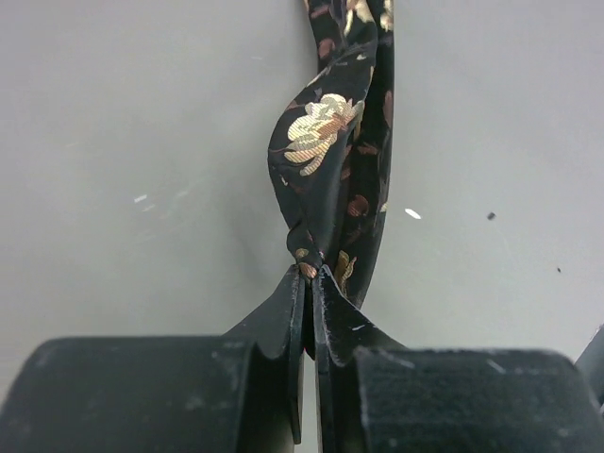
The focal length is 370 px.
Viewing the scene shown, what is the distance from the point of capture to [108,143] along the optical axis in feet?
0.62

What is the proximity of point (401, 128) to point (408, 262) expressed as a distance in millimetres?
76

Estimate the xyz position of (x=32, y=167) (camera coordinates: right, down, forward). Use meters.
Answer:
(-0.137, -0.030, 0.182)

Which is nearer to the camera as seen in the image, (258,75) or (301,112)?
(301,112)

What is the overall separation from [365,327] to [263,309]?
2.9cm

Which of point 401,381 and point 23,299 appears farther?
point 23,299

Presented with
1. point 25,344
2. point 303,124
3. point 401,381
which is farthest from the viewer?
point 25,344

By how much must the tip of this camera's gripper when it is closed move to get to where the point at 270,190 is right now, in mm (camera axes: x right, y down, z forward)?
(-20, -39, 45)

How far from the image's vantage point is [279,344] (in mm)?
73

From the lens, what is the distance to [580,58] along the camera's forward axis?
0.757ft

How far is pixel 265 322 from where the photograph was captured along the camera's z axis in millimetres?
89

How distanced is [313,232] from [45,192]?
14.2 centimetres

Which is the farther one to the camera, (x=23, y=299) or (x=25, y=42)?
(x=25, y=42)

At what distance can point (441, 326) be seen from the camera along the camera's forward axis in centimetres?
19.2

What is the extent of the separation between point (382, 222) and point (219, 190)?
8.5 cm

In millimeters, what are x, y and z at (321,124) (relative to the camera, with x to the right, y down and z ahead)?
(5, -38, 135)

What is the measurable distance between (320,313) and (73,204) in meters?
0.15

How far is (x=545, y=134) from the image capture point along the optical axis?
218 millimetres

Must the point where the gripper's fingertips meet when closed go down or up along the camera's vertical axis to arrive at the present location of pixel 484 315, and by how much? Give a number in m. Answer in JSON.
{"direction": "down", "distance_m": 0.028}

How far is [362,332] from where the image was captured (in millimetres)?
82

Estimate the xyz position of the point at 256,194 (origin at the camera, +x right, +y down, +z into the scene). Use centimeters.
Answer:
(-2.6, -1.7, 19.3)

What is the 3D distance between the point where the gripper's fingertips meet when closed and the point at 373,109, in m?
0.08

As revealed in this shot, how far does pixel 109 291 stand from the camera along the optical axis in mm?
177

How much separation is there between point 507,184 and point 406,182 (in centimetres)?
6.0

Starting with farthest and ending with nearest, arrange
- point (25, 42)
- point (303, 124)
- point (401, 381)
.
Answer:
point (25, 42)
point (303, 124)
point (401, 381)

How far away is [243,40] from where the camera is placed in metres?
0.21

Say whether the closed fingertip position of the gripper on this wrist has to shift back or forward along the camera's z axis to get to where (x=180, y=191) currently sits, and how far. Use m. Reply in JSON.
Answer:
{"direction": "forward", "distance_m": 0.040}
